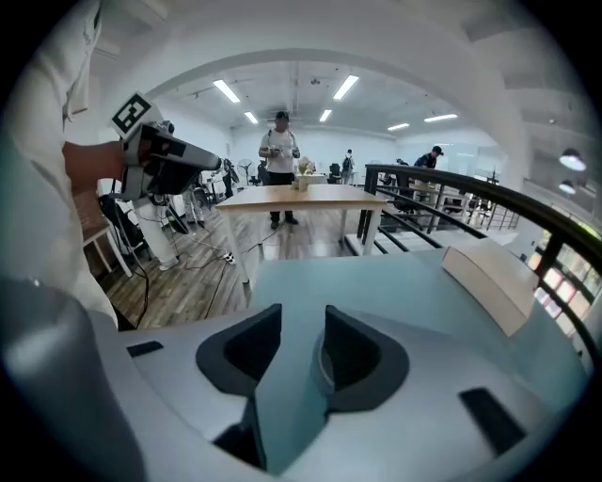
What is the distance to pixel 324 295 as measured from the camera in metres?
0.240

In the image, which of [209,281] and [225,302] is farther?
[209,281]

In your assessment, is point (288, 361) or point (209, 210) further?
point (209, 210)

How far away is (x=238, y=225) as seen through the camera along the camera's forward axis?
2.422 meters

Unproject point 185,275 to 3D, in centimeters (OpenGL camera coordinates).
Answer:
(-131.1, -43.3, -129.3)

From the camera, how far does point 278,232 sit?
84.75 inches

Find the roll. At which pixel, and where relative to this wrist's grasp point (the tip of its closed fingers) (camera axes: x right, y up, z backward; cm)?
(318, 363), offset (2.6, -10.4, -3.4)

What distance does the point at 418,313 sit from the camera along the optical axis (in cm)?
18.3

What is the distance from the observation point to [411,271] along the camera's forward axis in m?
0.275

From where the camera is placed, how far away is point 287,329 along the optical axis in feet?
0.599

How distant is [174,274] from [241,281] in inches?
35.34

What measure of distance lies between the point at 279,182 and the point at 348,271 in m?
1.979

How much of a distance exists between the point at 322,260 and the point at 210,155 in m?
0.298

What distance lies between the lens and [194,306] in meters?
0.983

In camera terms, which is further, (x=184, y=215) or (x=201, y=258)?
(x=184, y=215)

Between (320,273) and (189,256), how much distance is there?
2030 mm

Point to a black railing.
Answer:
(471, 193)

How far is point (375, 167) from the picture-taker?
3.857ft

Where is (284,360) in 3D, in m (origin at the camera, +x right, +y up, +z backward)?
(-0.023, -0.155, -0.144)
